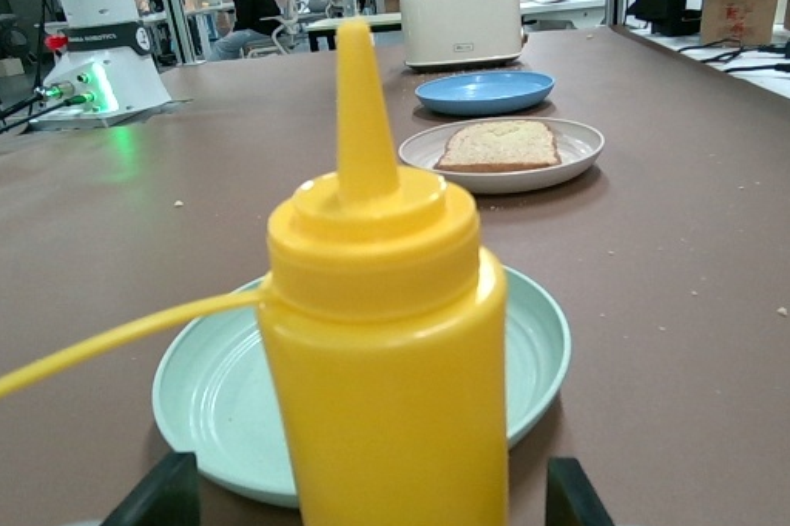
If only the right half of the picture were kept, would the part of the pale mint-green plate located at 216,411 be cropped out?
yes
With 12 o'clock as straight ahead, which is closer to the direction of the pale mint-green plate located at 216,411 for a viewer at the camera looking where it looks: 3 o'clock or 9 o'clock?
9 o'clock
